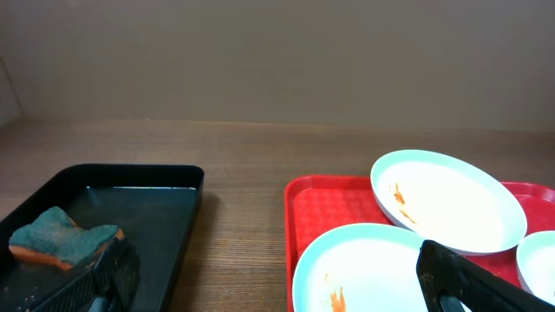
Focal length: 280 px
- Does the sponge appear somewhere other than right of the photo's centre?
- yes
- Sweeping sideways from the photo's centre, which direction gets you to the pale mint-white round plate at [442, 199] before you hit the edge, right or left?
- right
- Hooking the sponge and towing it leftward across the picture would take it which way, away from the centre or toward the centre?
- away from the centre
